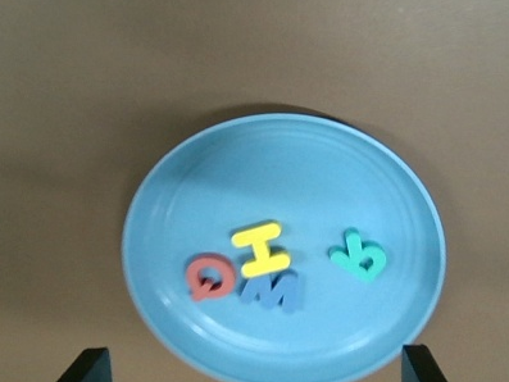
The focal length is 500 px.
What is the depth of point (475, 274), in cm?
32.9
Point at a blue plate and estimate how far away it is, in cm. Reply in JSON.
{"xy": [308, 174], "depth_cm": 30.6}
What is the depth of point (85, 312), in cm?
35.6
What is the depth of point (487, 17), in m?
0.270
